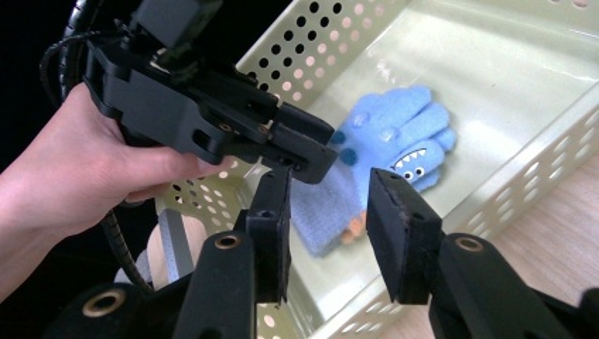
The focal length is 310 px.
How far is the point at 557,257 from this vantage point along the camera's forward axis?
0.152m

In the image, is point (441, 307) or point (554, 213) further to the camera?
point (554, 213)

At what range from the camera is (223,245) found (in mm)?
70

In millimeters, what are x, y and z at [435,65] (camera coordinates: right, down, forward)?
(107, -81, 240)

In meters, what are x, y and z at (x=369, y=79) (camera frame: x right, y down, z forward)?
(0.063, -0.080, 0.275)

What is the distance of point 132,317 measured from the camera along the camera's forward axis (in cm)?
5.1

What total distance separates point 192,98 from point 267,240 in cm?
9.6

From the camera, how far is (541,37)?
200 mm

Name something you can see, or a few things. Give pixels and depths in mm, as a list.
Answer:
- glove (396,141): 208 mm

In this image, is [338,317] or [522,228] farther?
[522,228]

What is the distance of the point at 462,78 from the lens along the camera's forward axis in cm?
22.2

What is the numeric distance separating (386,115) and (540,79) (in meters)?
0.095

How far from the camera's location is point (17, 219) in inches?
6.09

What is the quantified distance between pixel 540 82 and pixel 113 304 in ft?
0.788

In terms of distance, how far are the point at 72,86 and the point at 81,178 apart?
47 mm

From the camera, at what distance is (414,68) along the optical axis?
251mm

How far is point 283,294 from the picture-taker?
0.080 m

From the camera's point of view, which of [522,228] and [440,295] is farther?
[522,228]
